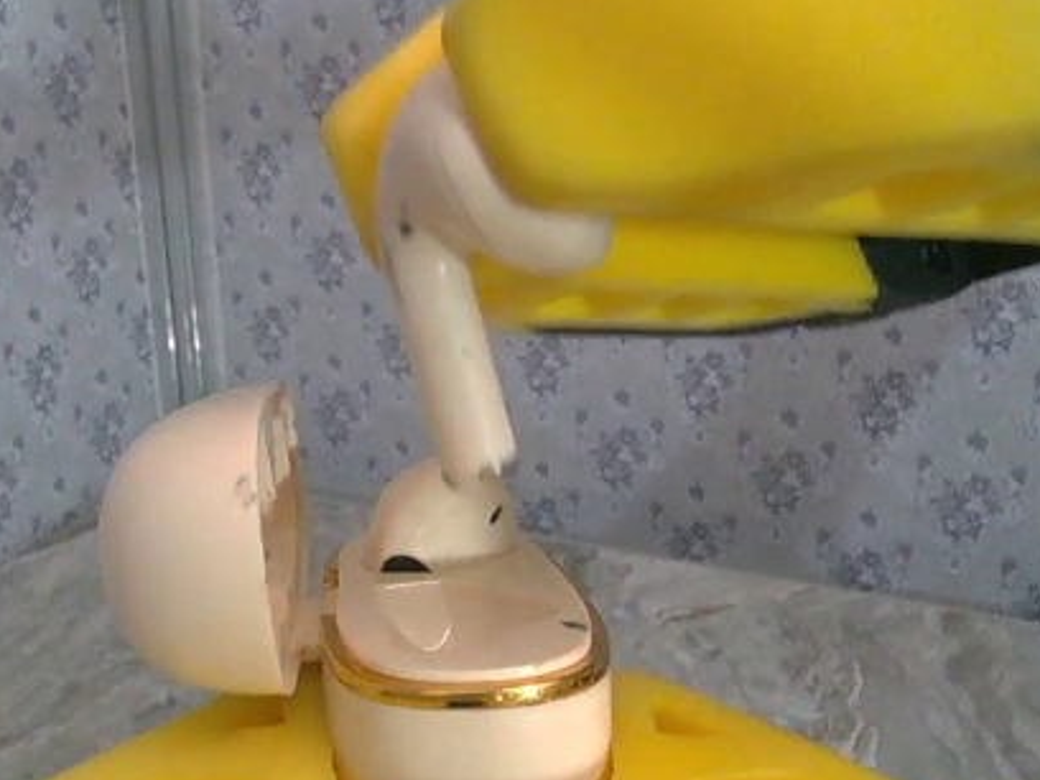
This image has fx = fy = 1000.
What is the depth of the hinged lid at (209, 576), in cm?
7.0
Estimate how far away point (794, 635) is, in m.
0.57
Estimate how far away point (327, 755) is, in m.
0.07
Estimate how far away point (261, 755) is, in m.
0.07
